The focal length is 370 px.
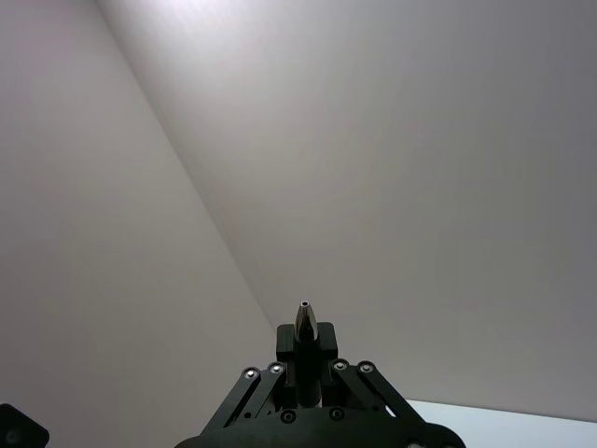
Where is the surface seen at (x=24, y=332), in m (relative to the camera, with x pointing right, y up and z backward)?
(-0.429, -0.171, -0.574)

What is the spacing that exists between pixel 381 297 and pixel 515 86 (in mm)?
375

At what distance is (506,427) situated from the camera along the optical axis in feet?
1.673

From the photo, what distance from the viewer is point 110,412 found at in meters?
0.630

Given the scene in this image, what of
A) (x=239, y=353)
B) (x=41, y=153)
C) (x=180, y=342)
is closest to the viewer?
(x=41, y=153)

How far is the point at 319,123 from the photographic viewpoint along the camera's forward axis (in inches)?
21.73

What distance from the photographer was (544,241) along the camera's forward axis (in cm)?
39.6

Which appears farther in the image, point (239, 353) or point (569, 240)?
point (239, 353)

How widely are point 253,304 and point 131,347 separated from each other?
0.313m

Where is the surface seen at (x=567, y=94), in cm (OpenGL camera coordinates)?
(24.5, 11.7, -32.9)

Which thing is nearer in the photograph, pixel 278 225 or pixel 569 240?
pixel 569 240

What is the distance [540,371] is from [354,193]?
1.108 ft

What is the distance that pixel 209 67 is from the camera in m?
0.670

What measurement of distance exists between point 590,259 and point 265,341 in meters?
0.714

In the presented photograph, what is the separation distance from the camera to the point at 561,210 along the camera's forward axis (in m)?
0.372

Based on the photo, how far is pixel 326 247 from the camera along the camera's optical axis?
663 mm

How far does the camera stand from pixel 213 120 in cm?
73.6

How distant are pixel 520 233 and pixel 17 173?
0.757 m

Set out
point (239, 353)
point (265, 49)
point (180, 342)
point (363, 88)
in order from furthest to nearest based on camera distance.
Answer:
point (239, 353) > point (180, 342) > point (265, 49) > point (363, 88)

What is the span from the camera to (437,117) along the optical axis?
16.67 inches

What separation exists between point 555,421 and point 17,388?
0.765 meters

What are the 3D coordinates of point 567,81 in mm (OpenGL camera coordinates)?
(242, 128, -326)

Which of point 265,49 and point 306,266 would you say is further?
point 306,266
